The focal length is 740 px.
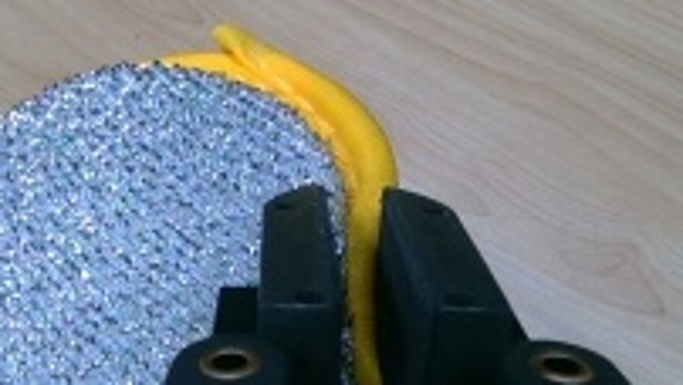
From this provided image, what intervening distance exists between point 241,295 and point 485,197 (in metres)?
0.193

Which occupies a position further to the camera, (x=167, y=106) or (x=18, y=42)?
(x=18, y=42)

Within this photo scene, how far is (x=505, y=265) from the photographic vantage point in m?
0.261

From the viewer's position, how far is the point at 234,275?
10.8cm

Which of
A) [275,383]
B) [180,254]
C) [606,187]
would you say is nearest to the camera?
[275,383]

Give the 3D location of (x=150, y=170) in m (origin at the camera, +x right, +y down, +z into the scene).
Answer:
(-0.032, -0.004, 0.119)

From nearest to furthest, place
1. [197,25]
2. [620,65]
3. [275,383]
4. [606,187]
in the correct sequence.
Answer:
[275,383] < [606,187] < [620,65] < [197,25]

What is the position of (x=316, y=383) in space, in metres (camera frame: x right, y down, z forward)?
(-0.003, 0.021, 0.079)

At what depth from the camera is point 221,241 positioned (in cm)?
11.1

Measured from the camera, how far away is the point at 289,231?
93 mm

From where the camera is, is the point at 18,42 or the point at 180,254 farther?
the point at 18,42

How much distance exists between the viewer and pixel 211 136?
12.0 centimetres

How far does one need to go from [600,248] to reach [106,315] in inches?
7.75

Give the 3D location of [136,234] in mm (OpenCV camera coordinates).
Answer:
(-33, 7, 115)

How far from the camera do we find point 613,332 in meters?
0.244

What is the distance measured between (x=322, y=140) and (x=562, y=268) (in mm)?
164

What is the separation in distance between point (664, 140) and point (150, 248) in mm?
229

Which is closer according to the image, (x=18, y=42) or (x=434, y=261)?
(x=434, y=261)

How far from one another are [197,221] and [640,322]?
0.182 m

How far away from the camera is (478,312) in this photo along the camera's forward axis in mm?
78

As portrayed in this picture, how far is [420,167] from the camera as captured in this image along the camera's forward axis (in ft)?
0.941

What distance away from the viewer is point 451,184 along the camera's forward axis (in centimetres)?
28.2

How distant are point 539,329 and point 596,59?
0.407ft
